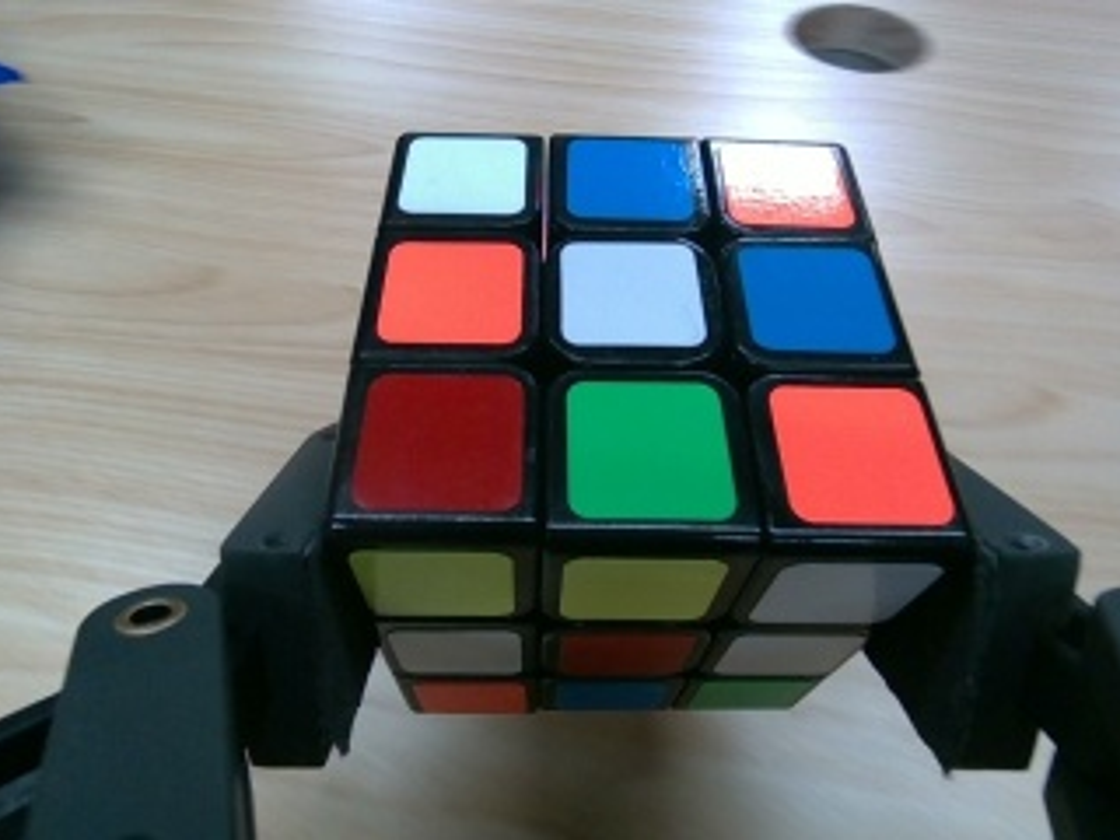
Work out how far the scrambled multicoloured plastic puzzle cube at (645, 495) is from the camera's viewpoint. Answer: Approximately 69 millimetres.
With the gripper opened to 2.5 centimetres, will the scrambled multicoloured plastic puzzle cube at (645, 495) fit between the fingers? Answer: No.
